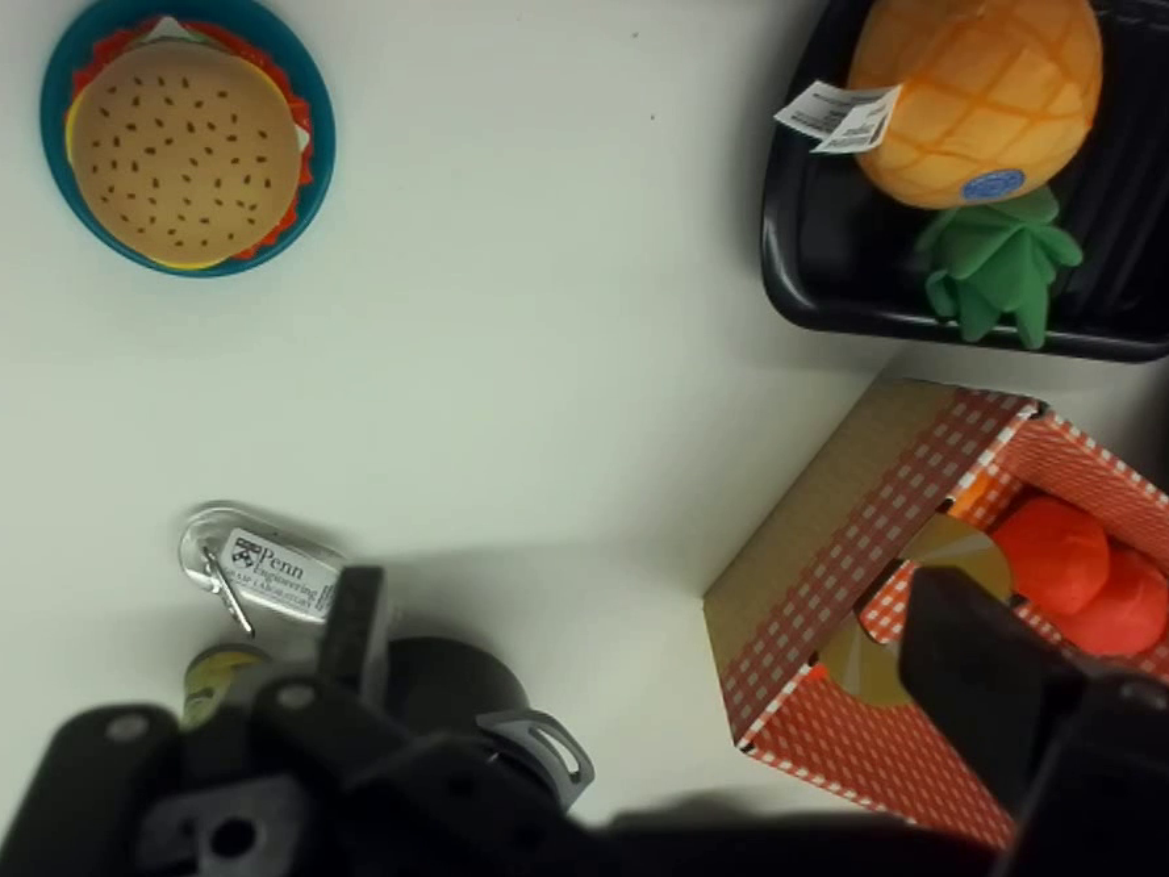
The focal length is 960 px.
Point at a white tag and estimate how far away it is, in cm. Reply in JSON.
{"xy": [839, 116], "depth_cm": 30.5}
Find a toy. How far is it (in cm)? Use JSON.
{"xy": [992, 63], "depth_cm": 30.0}
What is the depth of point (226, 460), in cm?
40.8
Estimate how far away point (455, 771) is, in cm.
9.4
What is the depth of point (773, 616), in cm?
42.8
